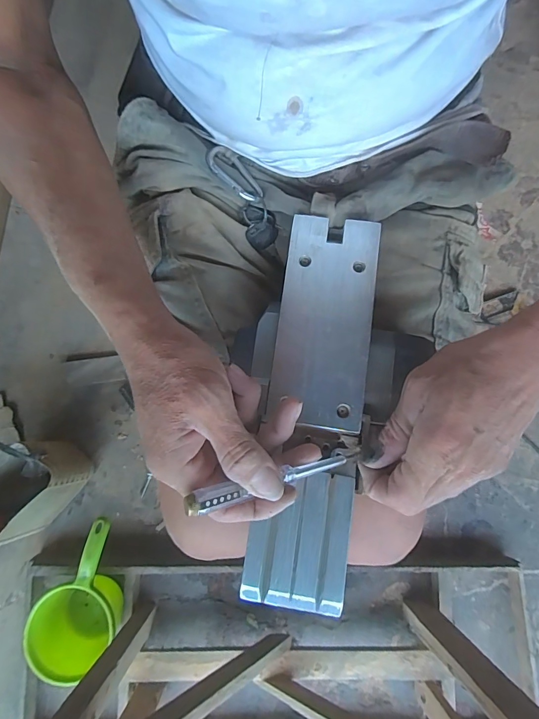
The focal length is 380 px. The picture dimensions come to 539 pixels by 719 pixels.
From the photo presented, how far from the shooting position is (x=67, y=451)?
0.716 m

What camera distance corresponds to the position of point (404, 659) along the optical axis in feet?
2.273

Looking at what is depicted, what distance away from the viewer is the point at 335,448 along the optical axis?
31.3 centimetres

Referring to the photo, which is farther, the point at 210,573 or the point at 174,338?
the point at 210,573

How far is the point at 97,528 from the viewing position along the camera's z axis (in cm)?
68.6

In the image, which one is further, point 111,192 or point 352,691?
point 352,691

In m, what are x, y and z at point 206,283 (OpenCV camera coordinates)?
(-0.059, -0.071, 0.357)

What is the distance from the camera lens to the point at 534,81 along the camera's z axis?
1.024m

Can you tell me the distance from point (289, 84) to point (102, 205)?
0.555 feet

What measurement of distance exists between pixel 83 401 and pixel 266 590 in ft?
2.178

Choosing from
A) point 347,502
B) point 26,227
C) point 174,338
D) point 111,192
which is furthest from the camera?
point 26,227

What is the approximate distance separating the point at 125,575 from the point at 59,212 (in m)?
0.691

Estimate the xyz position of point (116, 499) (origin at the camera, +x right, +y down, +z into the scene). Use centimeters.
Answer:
(-31.6, 28.8, 79.3)

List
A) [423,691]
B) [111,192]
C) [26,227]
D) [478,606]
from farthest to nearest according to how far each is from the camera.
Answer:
[26,227]
[478,606]
[423,691]
[111,192]

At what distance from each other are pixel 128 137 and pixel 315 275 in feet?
0.727

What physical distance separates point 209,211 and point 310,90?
0.418 ft

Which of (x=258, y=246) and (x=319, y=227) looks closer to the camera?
(x=319, y=227)

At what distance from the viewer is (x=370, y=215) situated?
347 mm

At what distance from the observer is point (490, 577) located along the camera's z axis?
77.9 centimetres

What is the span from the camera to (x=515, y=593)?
0.762m

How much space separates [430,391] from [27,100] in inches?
14.47

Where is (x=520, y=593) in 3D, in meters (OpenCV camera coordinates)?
(0.488, 0.455, 0.748)

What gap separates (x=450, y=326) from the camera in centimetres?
37.9
